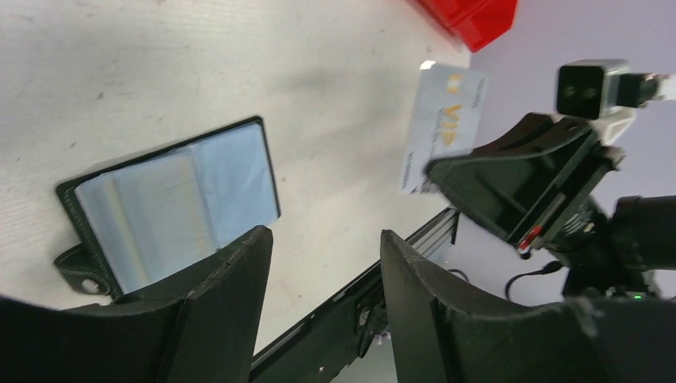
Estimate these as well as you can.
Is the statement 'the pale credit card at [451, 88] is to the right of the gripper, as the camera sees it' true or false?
True.

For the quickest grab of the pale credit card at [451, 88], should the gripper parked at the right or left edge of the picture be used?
Right.

